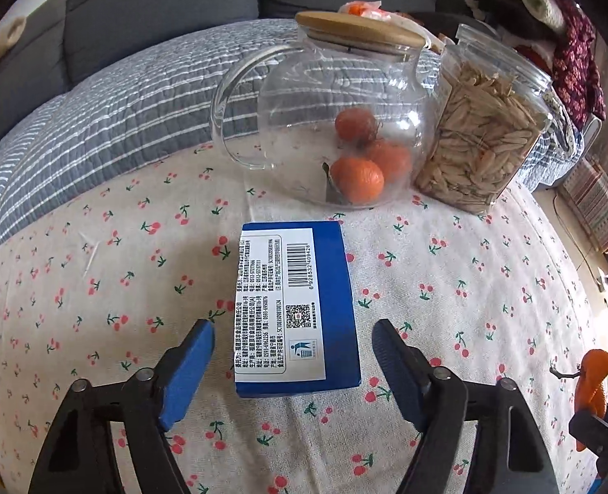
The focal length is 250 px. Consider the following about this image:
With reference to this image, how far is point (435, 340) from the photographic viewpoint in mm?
129

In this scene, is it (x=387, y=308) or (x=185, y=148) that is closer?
(x=387, y=308)

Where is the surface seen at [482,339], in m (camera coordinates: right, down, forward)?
(0.117, 0.059, 0.125)

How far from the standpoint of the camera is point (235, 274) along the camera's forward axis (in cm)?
14.9

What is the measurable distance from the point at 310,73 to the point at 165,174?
14.7 centimetres

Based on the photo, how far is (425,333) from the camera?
5.15 inches

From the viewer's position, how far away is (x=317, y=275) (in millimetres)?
121

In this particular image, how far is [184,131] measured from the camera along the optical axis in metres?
0.204

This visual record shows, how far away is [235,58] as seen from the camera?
0.214 meters

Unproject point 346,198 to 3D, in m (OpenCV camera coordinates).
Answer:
(0.029, -0.033, 0.169)

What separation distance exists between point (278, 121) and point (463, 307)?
0.551ft

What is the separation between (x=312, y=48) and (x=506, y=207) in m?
0.222

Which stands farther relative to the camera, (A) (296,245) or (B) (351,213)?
(B) (351,213)

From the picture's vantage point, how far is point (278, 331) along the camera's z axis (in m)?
0.106

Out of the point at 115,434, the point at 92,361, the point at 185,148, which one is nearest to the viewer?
the point at 115,434

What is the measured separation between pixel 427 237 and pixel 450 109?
9.8cm

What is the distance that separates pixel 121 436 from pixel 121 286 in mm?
103

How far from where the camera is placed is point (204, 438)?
3.84 inches

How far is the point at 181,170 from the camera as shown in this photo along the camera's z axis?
0.192m

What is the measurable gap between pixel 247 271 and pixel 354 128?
10.3cm

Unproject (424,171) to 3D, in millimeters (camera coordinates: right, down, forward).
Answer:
(101, -63, 186)

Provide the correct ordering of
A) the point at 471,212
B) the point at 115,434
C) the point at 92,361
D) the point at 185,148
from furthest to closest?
the point at 185,148, the point at 471,212, the point at 92,361, the point at 115,434

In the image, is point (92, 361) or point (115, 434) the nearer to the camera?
point (115, 434)
